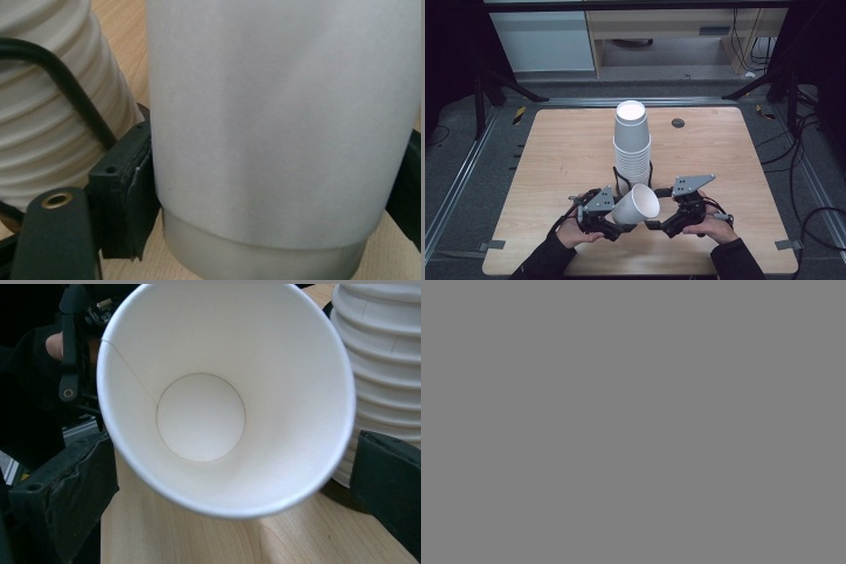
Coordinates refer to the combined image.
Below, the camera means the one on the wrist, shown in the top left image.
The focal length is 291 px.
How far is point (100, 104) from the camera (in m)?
0.129
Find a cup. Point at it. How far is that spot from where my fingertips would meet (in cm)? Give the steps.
Where the fingertips would meet: at (262, 136), depth ≈ 11.2 cm
Cup: at (287, 113), depth ≈ 5.3 cm
Ahead = object depth − fingertip depth = 5.3 − 11.2 = -5.9 cm
Right of the fingertips ≈ -0.1 cm
Down from the fingertips ≈ -0.8 cm
Straight-line distance = √(ahead² + right² + down²) = √((-5.9)² + (-0.1)² + (-0.8)²) = 6.0 cm
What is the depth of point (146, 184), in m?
0.077
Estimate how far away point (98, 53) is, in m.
0.124
